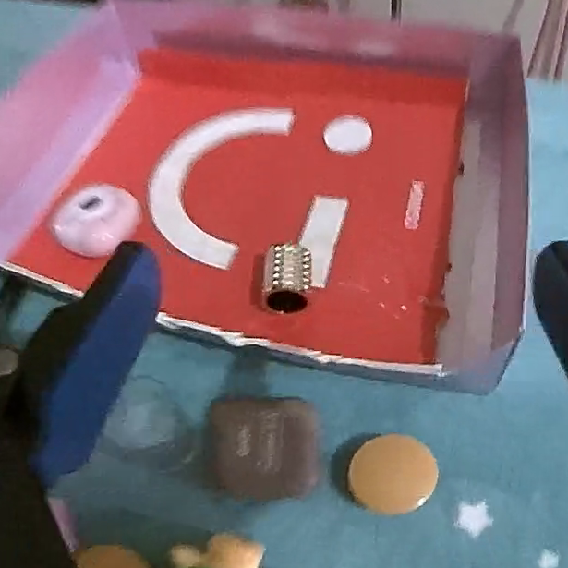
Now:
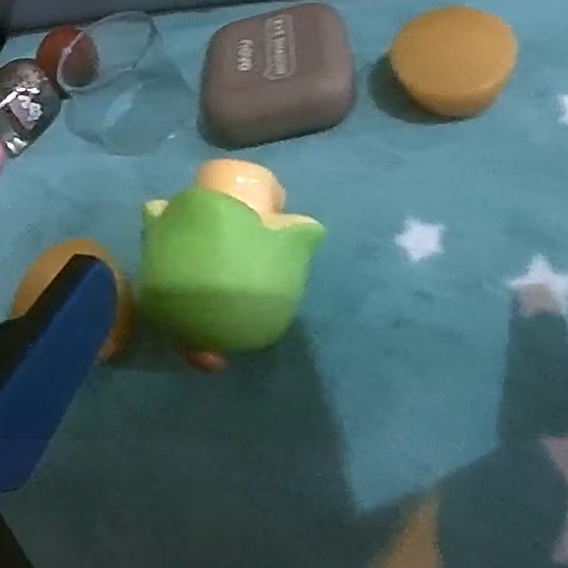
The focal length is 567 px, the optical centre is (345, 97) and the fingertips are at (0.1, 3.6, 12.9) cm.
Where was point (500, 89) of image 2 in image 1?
[418, 505]
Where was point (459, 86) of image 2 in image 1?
[390, 508]
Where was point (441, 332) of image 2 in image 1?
out of view
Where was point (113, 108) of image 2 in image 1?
[129, 419]
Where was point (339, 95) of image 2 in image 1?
[308, 488]
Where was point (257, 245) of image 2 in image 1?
out of view
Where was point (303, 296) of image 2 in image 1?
out of view
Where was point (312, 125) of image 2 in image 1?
[286, 498]
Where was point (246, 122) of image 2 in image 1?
[239, 492]
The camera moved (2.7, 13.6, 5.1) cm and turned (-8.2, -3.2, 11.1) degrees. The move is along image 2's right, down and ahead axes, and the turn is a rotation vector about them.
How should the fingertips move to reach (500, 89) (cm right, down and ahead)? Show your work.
Match in image 1: (418, 505)
Lens distortion: too large to triangulate
Depth ≈ 15.9 cm
Right of the camera = (x - centre x) · depth / focal length = (500 - 345) · 15.9 / 567 = 4.3 cm
Down from the camera = (y - centre y) · depth / focal length = (89 - 97) · 15.9 / 567 = -0.2 cm
From the fingertips = (right, down, depth) - fingertips = (4.3, -0.2, 15.9) - (0.1, 3.6, 12.9) = (4.2, -3.8, 3.0) cm
Between the fingers? no
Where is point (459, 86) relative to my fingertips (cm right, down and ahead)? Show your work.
Match in image 1: (390, 508)
Lens distortion: too large to triangulate
Depth ≈ 15.8 cm
Right of the camera = (x - centre x) · depth / focal length = (459 - 345) · 15.8 / 567 = 3.2 cm
Down from the camera = (y - centre y) · depth / focal length = (86 - 97) · 15.8 / 567 = -0.3 cm
From the fingertips = (right, down, depth) - fingertips = (3.2, -0.3, 15.8) - (0.1, 3.6, 12.9) = (3.1, -3.9, 2.9) cm
Between the fingers? no
